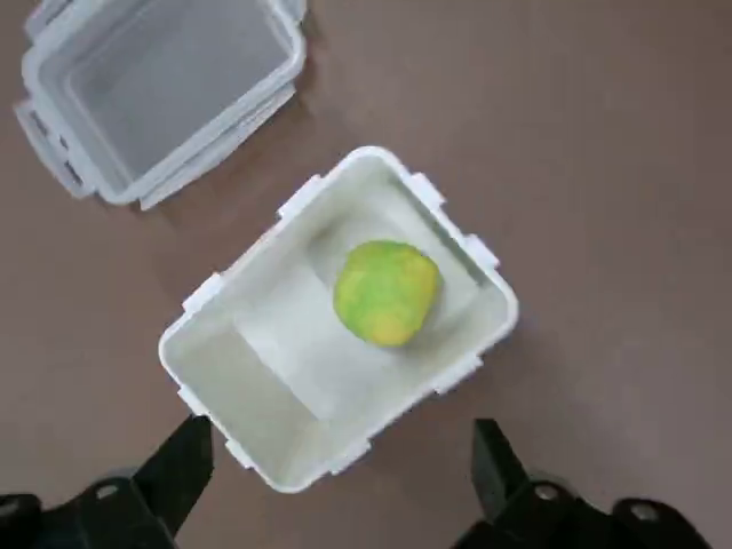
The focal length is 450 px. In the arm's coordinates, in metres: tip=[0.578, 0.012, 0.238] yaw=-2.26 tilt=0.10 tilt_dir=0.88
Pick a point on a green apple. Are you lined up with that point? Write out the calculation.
Green apple: at (387, 292)
Where the gripper would land: (385, 318)
Gap right in the picture ≈ 0.001 m
Gap up in the picture ≈ 0.019 m
Picture right, in the arm's axes = (cos(yaw), sin(yaw)) = (cos(-2.26), sin(-2.26)) = (-0.636, -0.772)
Picture up, in the arm's axes = (-sin(yaw), cos(yaw)) = (0.772, -0.636)
Move = gap right × picture right + gap up × picture up = 0.001 × (-0.636, -0.772) + 0.019 × (0.772, -0.636) = (0.014, -0.013) m
New position = tip + move = (0.578, 0.012) + (0.014, -0.013) = (0.592, -0.001) m
Length of the move = √(0.014² + (-0.013)²) = 0.019 m
Lined up (within 0.02 m)? 0.019 < 0.02, so yes
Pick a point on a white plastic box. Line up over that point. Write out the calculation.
White plastic box: at (271, 237)
Where the gripper would land: (385, 318)
Gap right in the picture ≈ -0.071 m
Gap up in the picture ≈ 0.062 m
Picture right, in the arm's axes = (cos(yaw), sin(yaw)) = (cos(-2.26), sin(-2.26)) = (-0.636, -0.772)
Picture up, in the arm's axes = (-sin(yaw), cos(yaw)) = (0.772, -0.636)
Move = gap right × picture right + gap up × picture up = -0.071 × (-0.636, -0.772) + 0.062 × (0.772, -0.636) = (0.093, 0.015) m
New position = tip + move = (0.578, 0.012) + (0.093, 0.015) = (0.671, 0.027) m
Length of the move = √(0.093² + 0.015²) = 0.094 m
Lined up already (within 0.02 m)? 0.094 ≥ 0.02, so no
